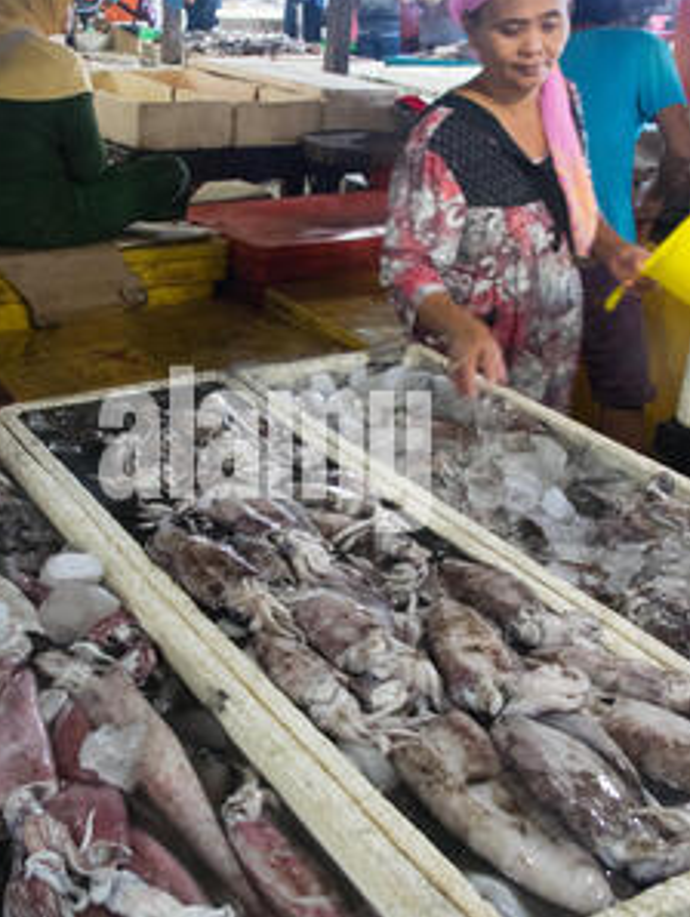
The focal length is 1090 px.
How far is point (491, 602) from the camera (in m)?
2.260
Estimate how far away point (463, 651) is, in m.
2.043
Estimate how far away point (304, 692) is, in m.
1.946
